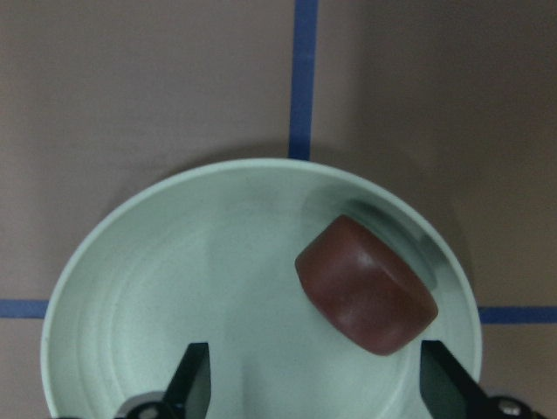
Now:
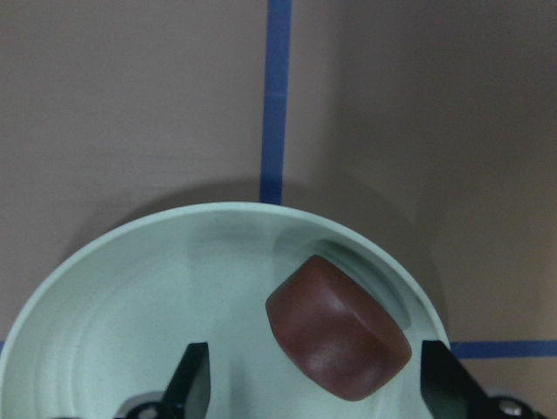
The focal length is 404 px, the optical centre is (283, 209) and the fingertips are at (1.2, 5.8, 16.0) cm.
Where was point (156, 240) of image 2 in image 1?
[190, 199]
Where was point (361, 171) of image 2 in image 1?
[388, 132]
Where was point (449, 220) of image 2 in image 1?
[476, 184]
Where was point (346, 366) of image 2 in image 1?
[375, 318]
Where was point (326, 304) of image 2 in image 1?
[355, 258]
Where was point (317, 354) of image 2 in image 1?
[347, 307]
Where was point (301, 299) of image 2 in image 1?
[330, 255]
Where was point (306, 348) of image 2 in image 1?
[336, 301]
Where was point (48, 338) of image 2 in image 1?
[89, 295]
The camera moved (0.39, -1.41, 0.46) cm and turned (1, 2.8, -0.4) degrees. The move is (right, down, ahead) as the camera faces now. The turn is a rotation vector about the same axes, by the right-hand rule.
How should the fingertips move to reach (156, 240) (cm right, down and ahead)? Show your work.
Same point in image 1: (190, 199)
Lens distortion: small
Corrected for the turn = (190, 199) rotated by (-1, -2.8, 0.4) degrees = (169, 205)
Shift in y = 205 - 240 = -35 px
Pixels from centre = 205 - 209 = -4 px
Depth = (focal length * move down - pixels from centre * move ahead) / shift = (404 * (-1.41) - (-4) * 0.46) / (-35) = (-569.64 - (-1.84)) / (-35) = -567.8 / (-35) = 16.2 cm
Right of the camera = (x - centre x) * depth / focal length = (156 - 283) * 16.2 / 404 = -5.1 cm
Down from the camera = (y - centre y) * depth / focal length = (240 - 209) * 16.2 / 404 = 1.2 cm
From the fingertips = (right, down, depth) - fingertips = (-5.1, 1.2, 16.2) - (1.2, 5.8, 16.0) = (-6.3, -4.6, 0.2) cm
Would closing now pinch that exact spot? no
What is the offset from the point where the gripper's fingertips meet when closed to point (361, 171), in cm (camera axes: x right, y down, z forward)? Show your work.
Same point in image 1: (388, 132)
Lens distortion: small
Corrected for the turn = (388, 132) rotated by (-1, -2.8, 0.4) degrees = (367, 141)
Shift in y = 141 - 171 = -30 px
Pixels from centre = 141 - 209 = -68 px
Depth = (focal length * move down - pixels from centre * move ahead) / shift = (404 * (-1.41) - (-68) * 0.46) / (-30) = (-569.64 - (-31.28)) / (-30) = -538.36 / (-30) = 17.9 cm
Right of the camera = (x - centre x) * depth / focal length = (361 - 283) * 17.9 / 404 = 3.5 cm
Down from the camera = (y - centre y) * depth / focal length = (171 - 209) * 17.9 / 404 = -1.7 cm
From the fingertips = (right, down, depth) - fingertips = (3.5, -1.7, 17.9) - (1.2, 5.8, 16.0) = (2.3, -7.5, 1.9) cm
Would closing now pinch that exact spot? no
